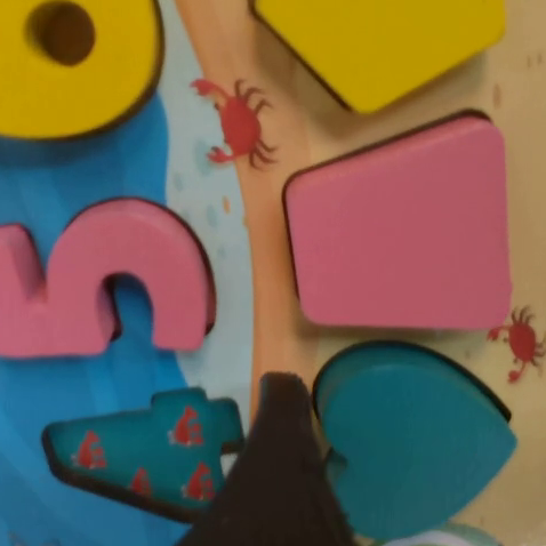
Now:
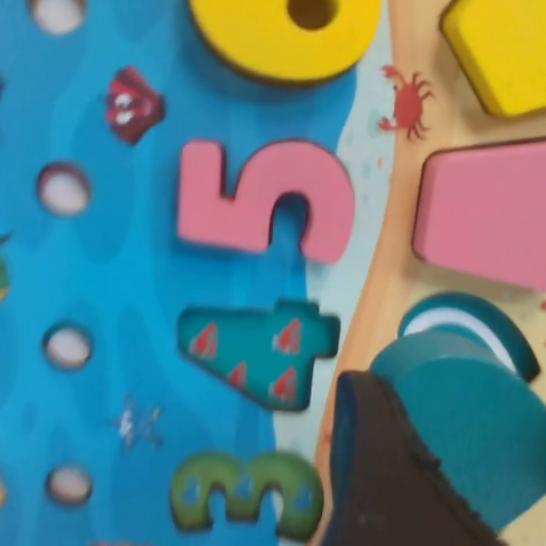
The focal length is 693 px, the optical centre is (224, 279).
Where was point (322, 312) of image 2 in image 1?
[211, 399]
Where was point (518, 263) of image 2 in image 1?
[434, 298]
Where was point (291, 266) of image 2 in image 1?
[156, 354]
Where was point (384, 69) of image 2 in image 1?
[194, 85]
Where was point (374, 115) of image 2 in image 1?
[200, 147]
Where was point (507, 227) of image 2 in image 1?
[408, 256]
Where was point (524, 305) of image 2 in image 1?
[466, 340]
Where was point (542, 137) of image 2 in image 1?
[431, 124]
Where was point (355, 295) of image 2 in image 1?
[247, 369]
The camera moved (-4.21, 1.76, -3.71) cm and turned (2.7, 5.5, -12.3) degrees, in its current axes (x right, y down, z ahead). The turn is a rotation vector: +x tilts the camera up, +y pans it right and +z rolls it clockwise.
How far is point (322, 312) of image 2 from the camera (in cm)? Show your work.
Same point in image 1: (211, 399)
Lens distortion: small
With the camera's turn undone = (211, 399) rotated by (-2.7, -5.5, 12.3) degrees = (115, 421)
Parallax in x = 115 − 322 = -207 px
Pixels from centre = 115 − 224 = -109 px
Depth = (focal length × move right − pixels from centre × move ahead) ÷ parallax = (693 × (-4.21) − (-109) × (-3.71)) ÷ (-207) = (-2917.53 − 404.39) ÷ (-207) = -3321.92 ÷ (-207) = 16.0 cm
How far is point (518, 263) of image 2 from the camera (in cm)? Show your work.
Same point in image 1: (434, 298)
Lens distortion: small
With the camera's turn undone = (434, 298) rotated by (-2.7, -5.5, 12.3) degrees = (352, 366)
Parallax in x = 352 − 518 = -166 px
Pixels from centre = 352 − 224 = 128 px
Depth = (focal length × move right − pixels from centre × move ahead) ÷ parallax = (693 × (-4.21) − 128 × (-3.71)) ÷ (-166) = (-2917.53 − (-474.88)) ÷ (-166) = -2442.65 ÷ (-166) = 14.7 cm
